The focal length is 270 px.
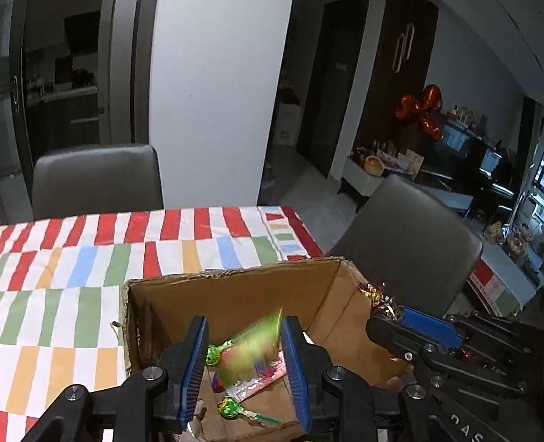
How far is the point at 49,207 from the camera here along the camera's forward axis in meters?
0.518

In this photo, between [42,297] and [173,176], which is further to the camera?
[173,176]

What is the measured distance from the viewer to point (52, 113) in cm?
219.8

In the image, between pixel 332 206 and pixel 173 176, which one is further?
pixel 332 206

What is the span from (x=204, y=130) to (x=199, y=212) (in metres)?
0.783

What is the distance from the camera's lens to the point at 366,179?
2148mm

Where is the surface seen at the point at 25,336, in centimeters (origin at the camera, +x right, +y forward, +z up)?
(-35.6, 23.6, -15.5)

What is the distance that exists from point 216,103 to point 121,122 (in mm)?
513

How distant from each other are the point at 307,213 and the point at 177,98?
1.378m

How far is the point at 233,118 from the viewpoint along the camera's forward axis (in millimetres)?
1229

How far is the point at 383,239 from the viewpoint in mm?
726

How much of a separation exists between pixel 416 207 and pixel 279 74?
901 millimetres

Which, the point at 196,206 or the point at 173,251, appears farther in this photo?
the point at 196,206

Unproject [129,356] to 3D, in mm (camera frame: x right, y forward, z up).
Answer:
(-97, 147, -91)

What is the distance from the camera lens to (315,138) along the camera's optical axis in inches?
123.78

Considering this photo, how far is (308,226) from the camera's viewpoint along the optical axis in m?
2.007

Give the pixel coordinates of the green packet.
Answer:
[253, 347]

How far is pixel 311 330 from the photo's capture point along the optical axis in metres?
0.350
